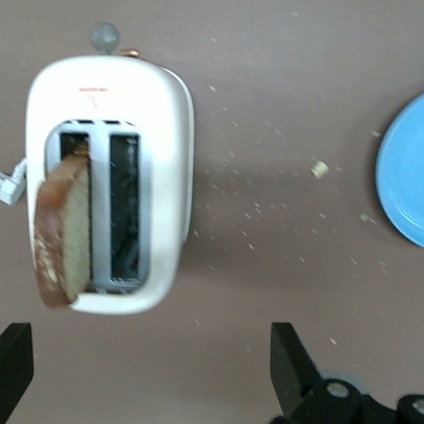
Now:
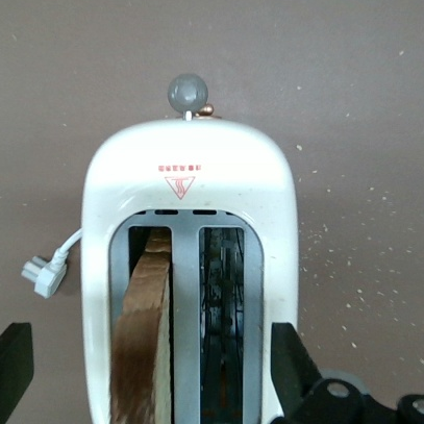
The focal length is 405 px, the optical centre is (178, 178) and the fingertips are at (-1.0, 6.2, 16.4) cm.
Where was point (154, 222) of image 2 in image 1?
[78, 129]
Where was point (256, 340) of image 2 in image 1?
[147, 214]
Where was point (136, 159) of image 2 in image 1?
[64, 83]
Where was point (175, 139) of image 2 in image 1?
[91, 68]
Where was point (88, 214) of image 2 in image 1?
[30, 122]
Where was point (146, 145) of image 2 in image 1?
[70, 72]
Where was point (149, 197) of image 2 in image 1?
[72, 110]
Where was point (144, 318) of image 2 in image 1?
[59, 182]
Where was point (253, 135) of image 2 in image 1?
[147, 67]
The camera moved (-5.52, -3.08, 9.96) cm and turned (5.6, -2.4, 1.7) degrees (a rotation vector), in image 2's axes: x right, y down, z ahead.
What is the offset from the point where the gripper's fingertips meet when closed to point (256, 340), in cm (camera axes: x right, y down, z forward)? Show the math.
In image 1: (147, 214)
Lens distortion: small
Without the rotation = (147, 214) rotated by (-5.6, 2.4, -1.7) degrees = (165, 255)
Disparity in x = 165 - 256 = -91 px
Pixels from centre = 165 - 178 = -13 px
Depth = (focal length × move right - pixels from centre × move ahead) / disparity = (405 × (-5.52) - (-13) × 9.96) / (-91) = (-2235.6 - (-129.48)) / (-91) = -2106.12 / (-91) = 23.1 cm
Right of the camera = (x - centre x) × depth / focal length = (256 - 178) × 23.1 / 405 = 4.4 cm
Down from the camera = (y - centre y) × depth / focal length = (340 - 178) × 23.1 / 405 = 9.2 cm
From the fingertips = (right, down, depth) - fingertips = (4.4, 9.2, 23.1) - (-1.0, 6.2, 16.4) = (5.4, 3.0, 6.7) cm
Between the fingers? no
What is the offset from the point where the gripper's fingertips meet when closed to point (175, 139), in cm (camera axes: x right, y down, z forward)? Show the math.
In image 1: (91, 68)
Lens distortion: small
Without the rotation = (91, 68) rotated by (-5.6, 2.4, -1.7) degrees = (108, 113)
Disparity in x = 108 - 175 = -67 px
Pixels from centre = 108 - 178 = -70 px
Depth = (focal length × move right - pixels from centre × move ahead) / disparity = (405 × (-5.52) - (-70) × 9.96) / (-67) = (-2235.6 - (-697.2)) / (-67) = -1538.4 / (-67) = 23.0 cm
Right of the camera = (x - centre x) × depth / focal length = (175 - 178) × 23.0 / 405 = -0.2 cm
Down from the camera = (y - centre y) × depth / focal length = (139 - 178) × 23.0 / 405 = -2.2 cm
From the fingertips = (right, down, depth) - fingertips = (-0.2, -2.2, 23.0) - (-1.0, 6.2, 16.4) = (0.8, -8.4, 6.6) cm
Between the fingers? no
